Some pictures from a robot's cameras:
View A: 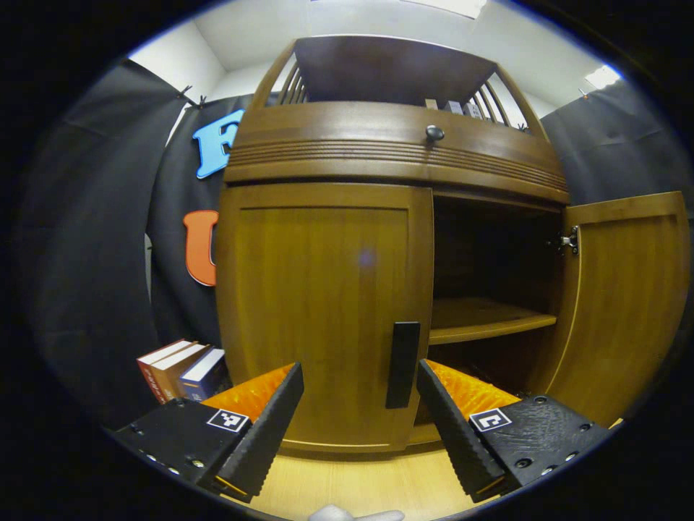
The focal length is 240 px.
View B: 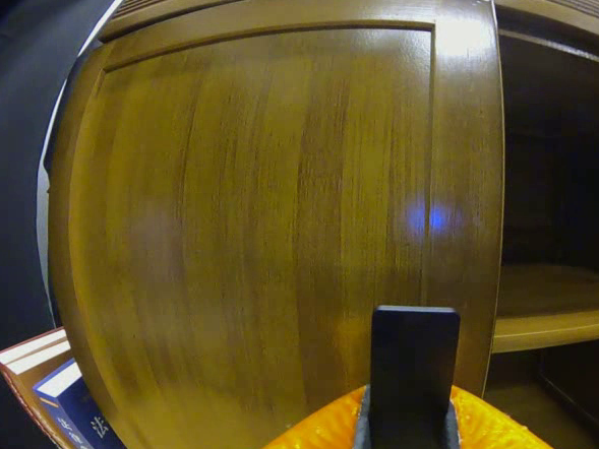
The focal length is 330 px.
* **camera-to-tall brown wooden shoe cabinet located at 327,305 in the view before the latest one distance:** 25.5 cm
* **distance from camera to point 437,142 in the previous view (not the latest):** 25.0 cm
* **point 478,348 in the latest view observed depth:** 12.3 cm
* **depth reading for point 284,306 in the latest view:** 15.3 cm
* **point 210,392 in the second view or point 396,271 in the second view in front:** point 396,271 in the second view
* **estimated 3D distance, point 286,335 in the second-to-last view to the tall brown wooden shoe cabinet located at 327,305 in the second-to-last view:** 6.7 cm
